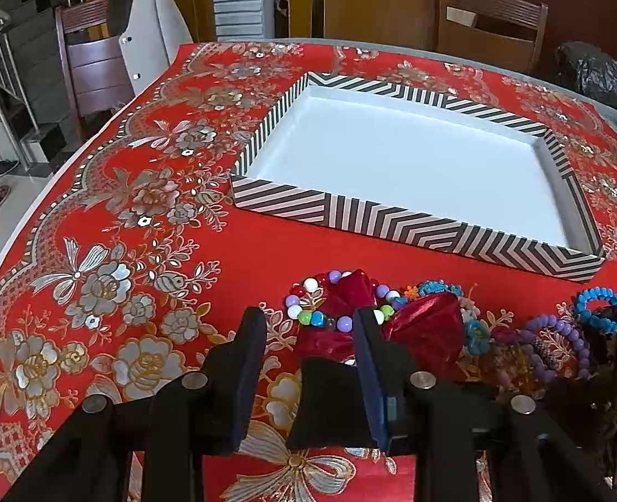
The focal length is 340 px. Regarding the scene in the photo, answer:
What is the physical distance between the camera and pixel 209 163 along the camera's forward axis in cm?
33.0

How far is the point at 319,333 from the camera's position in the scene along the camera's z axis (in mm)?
200

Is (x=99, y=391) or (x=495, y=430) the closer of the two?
(x=495, y=430)

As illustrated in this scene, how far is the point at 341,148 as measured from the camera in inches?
13.43

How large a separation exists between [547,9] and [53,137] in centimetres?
262.1

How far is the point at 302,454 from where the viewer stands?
0.548 feet

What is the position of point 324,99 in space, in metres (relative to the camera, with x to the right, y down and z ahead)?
(0.021, -0.195, 0.408)

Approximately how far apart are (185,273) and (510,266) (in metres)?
0.260

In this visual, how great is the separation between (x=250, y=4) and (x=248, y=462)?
1.248 metres

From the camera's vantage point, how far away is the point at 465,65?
523 millimetres

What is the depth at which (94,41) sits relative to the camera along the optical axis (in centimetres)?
74.6

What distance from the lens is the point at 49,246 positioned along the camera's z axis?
25.7 cm

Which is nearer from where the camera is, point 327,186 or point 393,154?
point 327,186

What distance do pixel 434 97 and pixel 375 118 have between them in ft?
0.269

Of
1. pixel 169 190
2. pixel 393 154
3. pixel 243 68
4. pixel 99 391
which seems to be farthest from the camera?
pixel 243 68

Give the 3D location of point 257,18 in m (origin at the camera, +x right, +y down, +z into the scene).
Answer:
(-0.182, -0.808, 0.974)

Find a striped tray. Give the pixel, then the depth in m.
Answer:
[414,223], 0.238 m

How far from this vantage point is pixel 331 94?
15.87 inches
